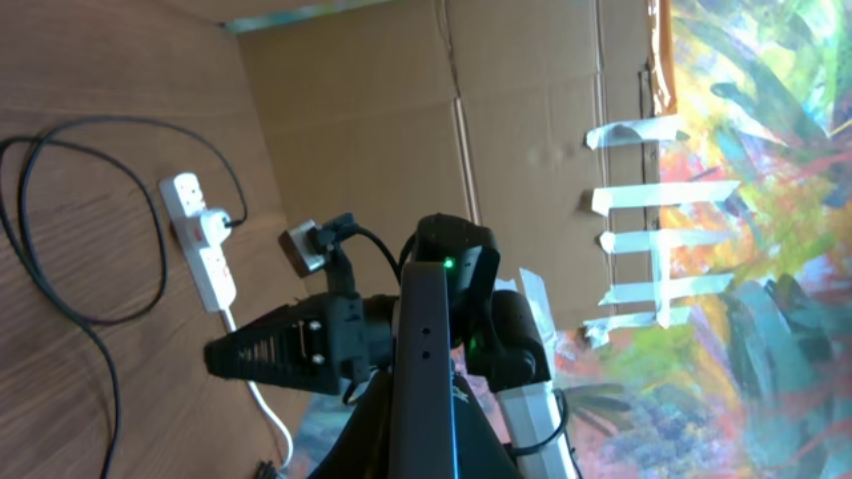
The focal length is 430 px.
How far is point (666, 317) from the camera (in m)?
1.079
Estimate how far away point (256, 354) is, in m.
0.267
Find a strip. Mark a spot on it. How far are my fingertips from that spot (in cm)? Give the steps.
Where the fingertips would meet: at (422, 393), depth ≈ 9.5 cm
Strip: at (660, 193), depth ≈ 97.6 cm
Ahead = object depth - fingertip depth = 97.6 - 9.5 = 88.1 cm
Right of the fingertips ≈ 53.1 cm
Down from the fingertips ≈ -14.0 cm
Total distance = sqrt(ahead^2 + right^2 + down^2) = sqrt(88.1^2 + 53.1^2 + (-14.0)^2) = 103.8 cm
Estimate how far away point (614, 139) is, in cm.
93.5
